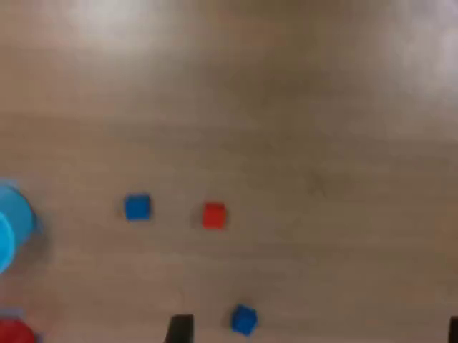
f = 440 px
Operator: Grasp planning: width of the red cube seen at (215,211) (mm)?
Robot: approx. 27 millimetres
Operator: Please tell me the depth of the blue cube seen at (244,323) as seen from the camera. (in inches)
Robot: approx. 22.0 inches
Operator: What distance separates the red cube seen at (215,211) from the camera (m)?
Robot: approx. 0.522 metres
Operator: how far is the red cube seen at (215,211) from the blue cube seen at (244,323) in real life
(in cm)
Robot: approx. 15.4 centimetres
